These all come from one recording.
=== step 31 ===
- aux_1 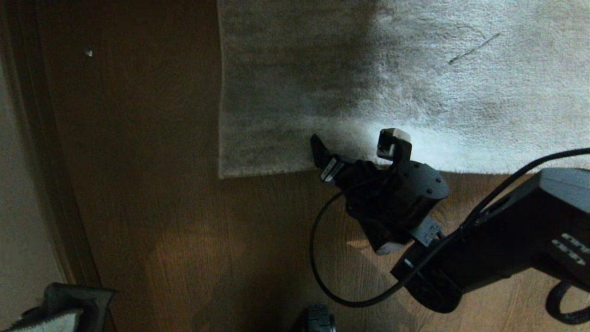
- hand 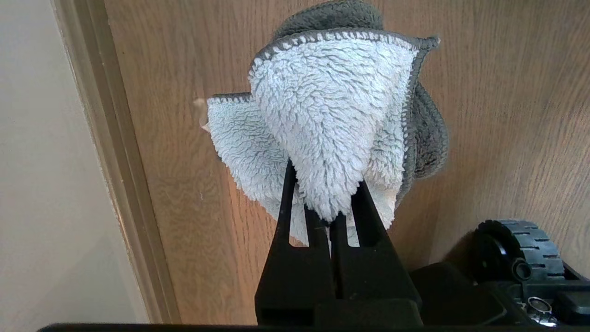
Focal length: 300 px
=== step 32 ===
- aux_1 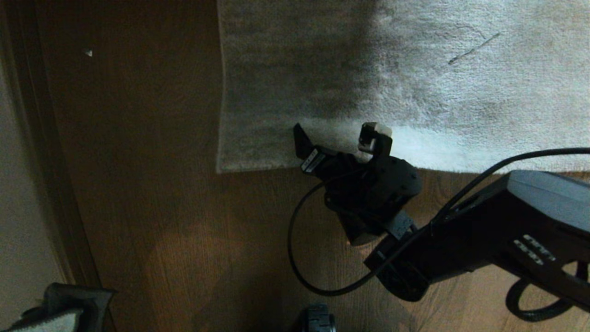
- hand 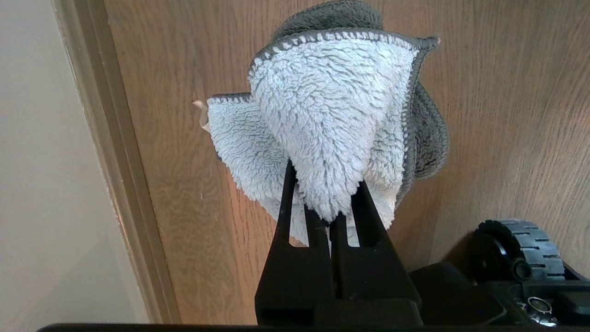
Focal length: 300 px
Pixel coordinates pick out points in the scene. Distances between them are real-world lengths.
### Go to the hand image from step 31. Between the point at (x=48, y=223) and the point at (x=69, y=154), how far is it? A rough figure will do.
3 inches

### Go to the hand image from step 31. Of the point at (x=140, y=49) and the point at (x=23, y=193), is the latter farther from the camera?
no

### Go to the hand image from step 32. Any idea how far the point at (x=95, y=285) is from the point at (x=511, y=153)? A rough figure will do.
26 inches

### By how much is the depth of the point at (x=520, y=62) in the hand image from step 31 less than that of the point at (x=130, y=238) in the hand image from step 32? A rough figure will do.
3 inches

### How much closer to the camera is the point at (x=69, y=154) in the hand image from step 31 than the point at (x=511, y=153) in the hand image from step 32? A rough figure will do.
4 inches

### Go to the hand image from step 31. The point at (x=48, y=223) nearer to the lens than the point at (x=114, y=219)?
yes

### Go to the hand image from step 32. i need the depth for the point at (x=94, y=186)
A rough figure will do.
16 inches

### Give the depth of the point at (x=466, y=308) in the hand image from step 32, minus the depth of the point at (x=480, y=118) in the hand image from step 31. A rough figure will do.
-4 inches

